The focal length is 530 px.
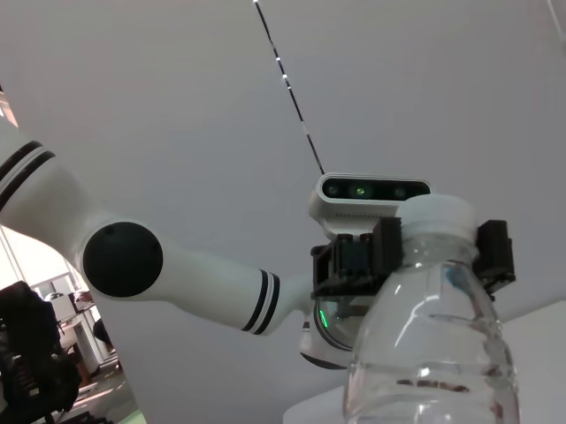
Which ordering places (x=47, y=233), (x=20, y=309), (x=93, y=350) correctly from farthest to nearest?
(x=93, y=350) → (x=20, y=309) → (x=47, y=233)

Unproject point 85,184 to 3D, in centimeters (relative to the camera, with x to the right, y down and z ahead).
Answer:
(-30.5, -4.3, 80.7)

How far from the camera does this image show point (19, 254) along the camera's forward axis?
14.362 feet

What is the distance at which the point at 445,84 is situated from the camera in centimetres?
80.9

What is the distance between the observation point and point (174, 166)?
81.1cm

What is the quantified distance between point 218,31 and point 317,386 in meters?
0.559

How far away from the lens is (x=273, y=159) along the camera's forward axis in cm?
81.4

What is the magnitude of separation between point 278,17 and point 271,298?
0.507 meters

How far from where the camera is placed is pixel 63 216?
0.403 meters

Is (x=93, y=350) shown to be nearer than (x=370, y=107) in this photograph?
No

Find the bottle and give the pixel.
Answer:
[429, 354]

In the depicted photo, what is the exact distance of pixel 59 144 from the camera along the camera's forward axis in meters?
0.800

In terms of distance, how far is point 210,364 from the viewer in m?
0.828

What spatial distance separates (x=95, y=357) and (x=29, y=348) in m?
1.121

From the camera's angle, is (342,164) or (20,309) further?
(20,309)

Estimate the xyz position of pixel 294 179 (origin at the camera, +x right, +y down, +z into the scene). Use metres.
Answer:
(0.009, -0.051, 0.817)

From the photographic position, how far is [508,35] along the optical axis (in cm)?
80.2

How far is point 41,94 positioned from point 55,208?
18.68 inches
